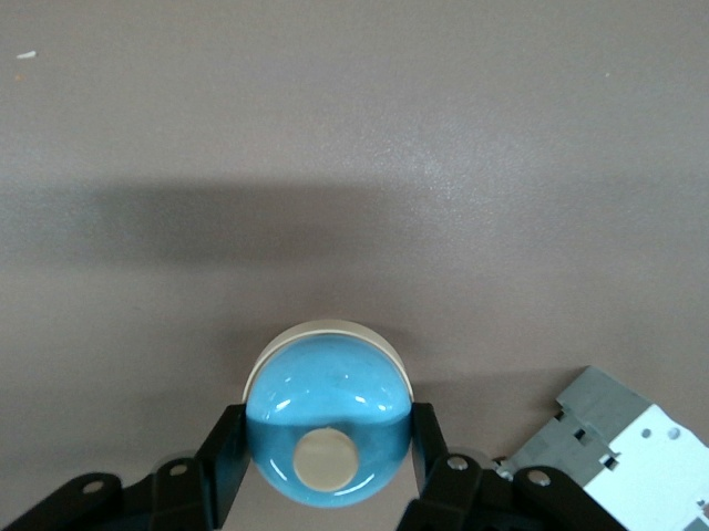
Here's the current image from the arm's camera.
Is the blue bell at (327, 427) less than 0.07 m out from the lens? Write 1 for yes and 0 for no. 0
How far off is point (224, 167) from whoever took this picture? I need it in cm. Point (224, 167) lies at roughly 15.3 cm from the camera.
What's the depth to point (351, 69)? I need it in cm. Seen from the camera, point (351, 69) lies at a depth of 15.0 cm.
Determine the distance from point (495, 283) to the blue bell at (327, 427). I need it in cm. Point (495, 283) and the blue bell at (327, 427) are 8.2 cm apart.
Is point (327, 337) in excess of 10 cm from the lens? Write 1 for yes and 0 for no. 1
